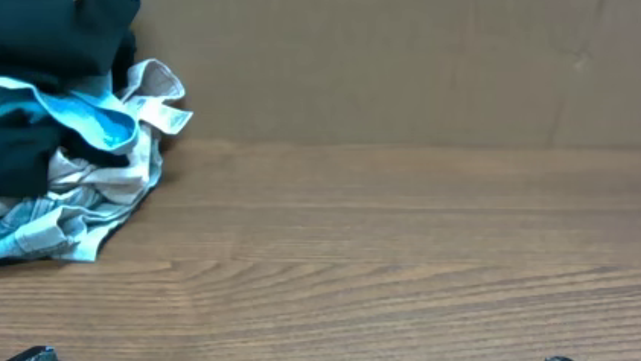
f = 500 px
point [86, 351] depth:
0.307 metres
point [230, 12] z-depth:
0.538 metres
distance camera to point [60, 267]:
0.379 metres
point [407, 55] behind point [280, 264] (depth):
0.174 metres
point [471, 270] camera depth:
0.409 metres
point [102, 215] distance from lens:
0.409 metres
